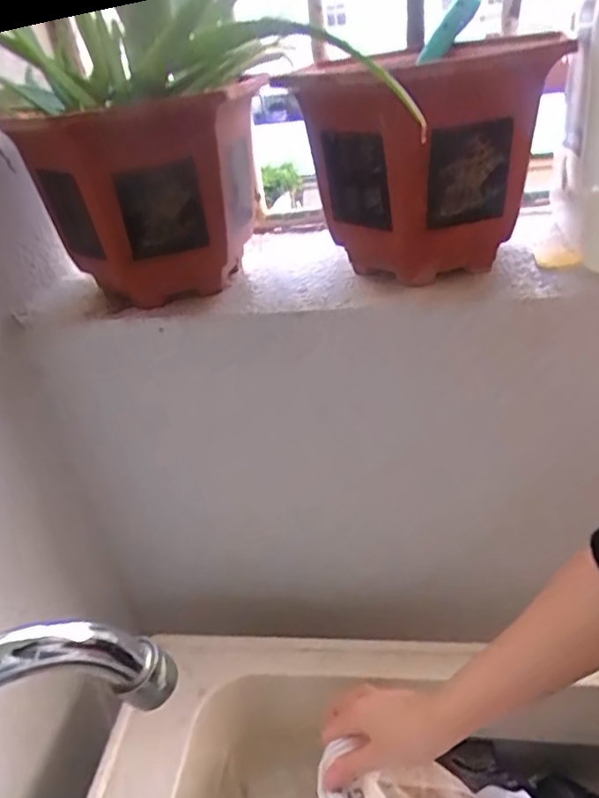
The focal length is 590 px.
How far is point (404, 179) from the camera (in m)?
0.425
